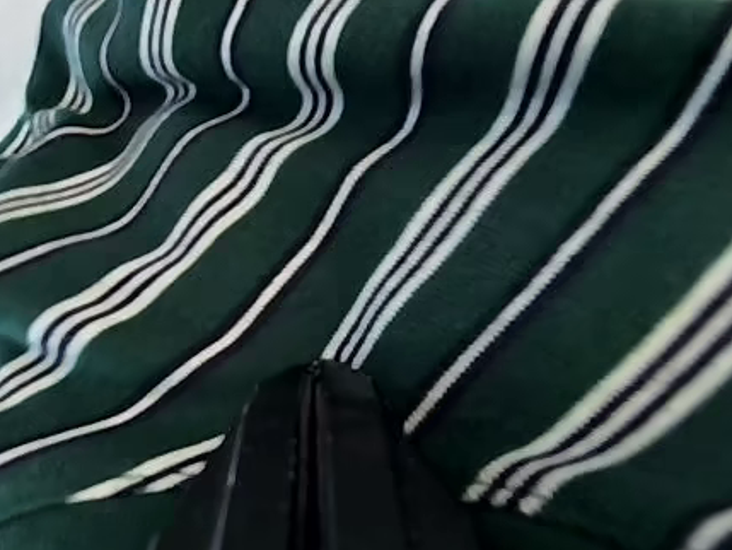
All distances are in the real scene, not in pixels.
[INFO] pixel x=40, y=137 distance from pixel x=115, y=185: 0.038 meters
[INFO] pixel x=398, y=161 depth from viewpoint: 0.104 meters
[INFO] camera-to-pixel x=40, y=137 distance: 0.147 meters
